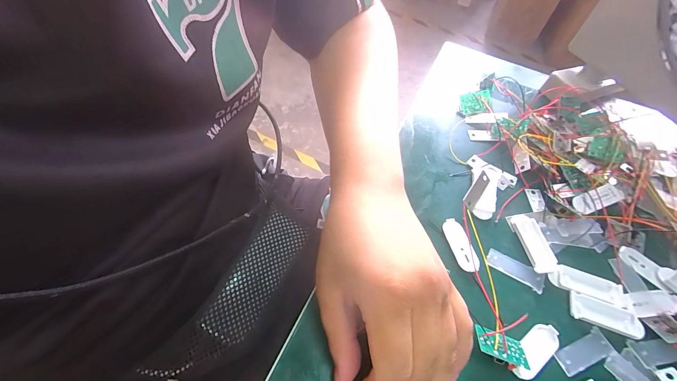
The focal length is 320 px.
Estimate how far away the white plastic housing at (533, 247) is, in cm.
29.5
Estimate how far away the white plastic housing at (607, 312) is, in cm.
26.3
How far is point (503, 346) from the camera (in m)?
0.233
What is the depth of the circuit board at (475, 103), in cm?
39.3
